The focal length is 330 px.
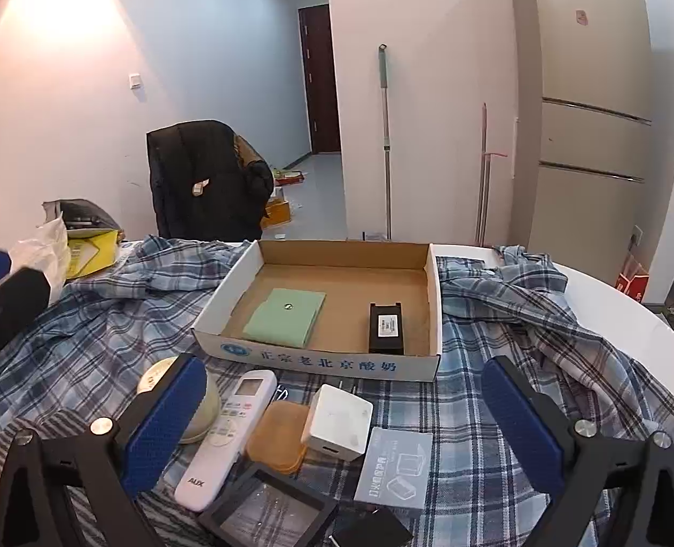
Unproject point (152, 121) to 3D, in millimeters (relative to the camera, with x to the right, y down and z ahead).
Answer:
(-1243, -1006, 1775)

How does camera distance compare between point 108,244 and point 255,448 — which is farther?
point 108,244

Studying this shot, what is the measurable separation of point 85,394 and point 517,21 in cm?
185.8

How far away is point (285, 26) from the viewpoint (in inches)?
125.98

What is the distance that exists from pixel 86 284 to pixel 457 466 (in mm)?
501

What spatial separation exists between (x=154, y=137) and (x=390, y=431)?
5.412ft

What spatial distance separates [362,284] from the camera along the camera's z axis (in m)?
0.410

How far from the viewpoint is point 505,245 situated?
1.662 m

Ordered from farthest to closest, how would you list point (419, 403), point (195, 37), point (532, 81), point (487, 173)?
point (195, 37) > point (487, 173) > point (532, 81) > point (419, 403)

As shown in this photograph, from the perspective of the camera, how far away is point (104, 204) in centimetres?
153.7

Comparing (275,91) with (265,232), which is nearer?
(265,232)

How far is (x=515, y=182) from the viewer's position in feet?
4.674

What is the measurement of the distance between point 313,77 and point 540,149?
12.273 feet

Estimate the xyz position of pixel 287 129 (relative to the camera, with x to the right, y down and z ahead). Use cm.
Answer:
(-60.6, -172.3, 365.7)

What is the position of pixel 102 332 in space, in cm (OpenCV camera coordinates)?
(-32.5, 8.4, 36.6)

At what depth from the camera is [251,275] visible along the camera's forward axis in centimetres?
43.1

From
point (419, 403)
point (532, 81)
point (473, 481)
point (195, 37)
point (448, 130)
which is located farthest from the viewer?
point (195, 37)

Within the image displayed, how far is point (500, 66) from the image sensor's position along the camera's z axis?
47.81 inches

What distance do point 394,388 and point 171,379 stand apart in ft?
0.751

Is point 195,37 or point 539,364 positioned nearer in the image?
point 539,364

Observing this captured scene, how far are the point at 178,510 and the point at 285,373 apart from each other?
0.551ft

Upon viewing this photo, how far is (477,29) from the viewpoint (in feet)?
3.761

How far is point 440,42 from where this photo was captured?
1249mm
